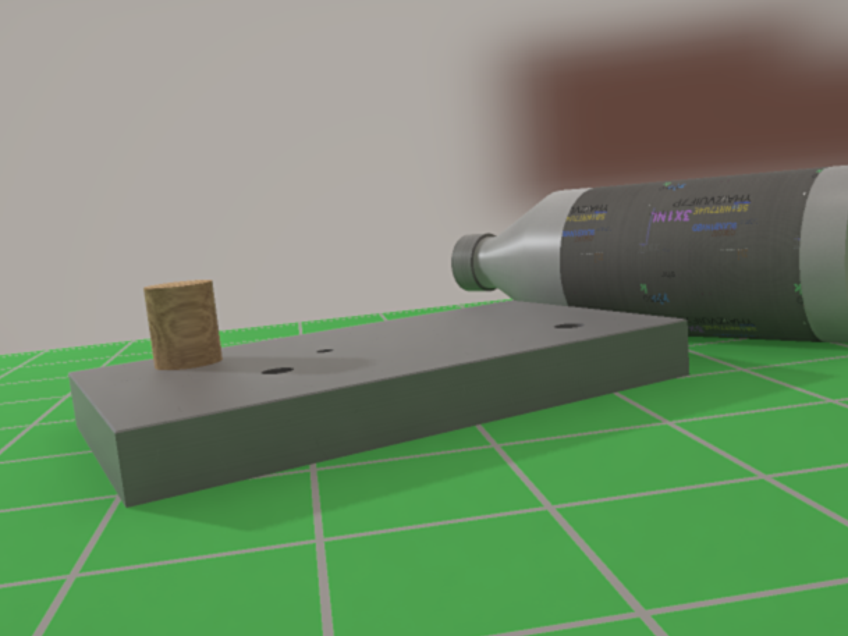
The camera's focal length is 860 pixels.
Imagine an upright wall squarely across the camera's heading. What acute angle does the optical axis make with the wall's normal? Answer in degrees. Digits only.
8

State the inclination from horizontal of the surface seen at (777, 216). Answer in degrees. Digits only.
58

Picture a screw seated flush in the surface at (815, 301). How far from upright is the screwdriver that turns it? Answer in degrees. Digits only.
67

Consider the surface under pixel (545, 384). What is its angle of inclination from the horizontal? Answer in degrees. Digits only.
90

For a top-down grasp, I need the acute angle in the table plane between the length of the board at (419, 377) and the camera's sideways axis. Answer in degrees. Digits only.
28

